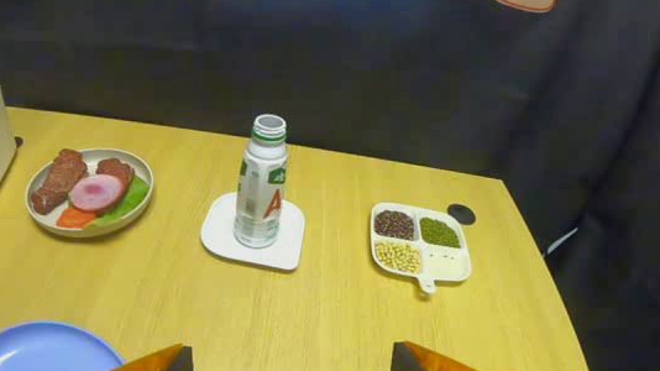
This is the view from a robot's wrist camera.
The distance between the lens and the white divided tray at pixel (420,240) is 600 mm.
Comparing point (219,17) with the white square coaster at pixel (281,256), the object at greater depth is point (219,17).
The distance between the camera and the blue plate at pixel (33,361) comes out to 302 mm.
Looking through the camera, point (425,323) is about 476 mm away.
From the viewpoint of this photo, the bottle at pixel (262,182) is 466 mm away.
